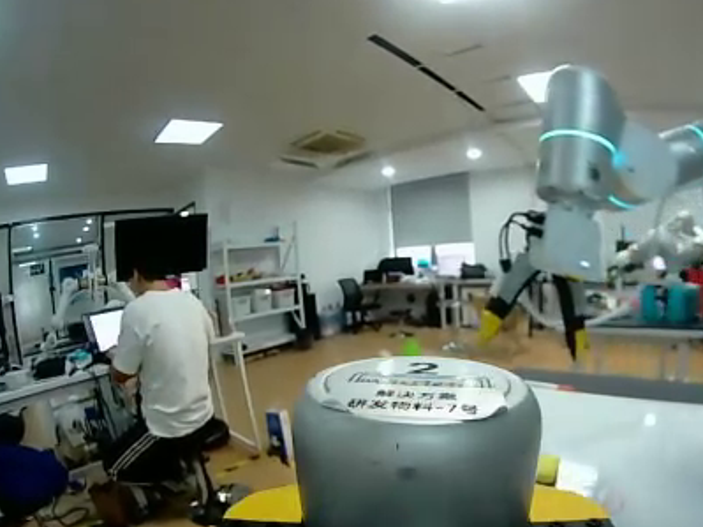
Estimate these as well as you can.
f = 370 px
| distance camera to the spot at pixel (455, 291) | 5.1 metres. |
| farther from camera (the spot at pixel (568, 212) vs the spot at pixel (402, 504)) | The spot at pixel (568, 212). |
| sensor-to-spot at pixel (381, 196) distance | 6.4 metres. |
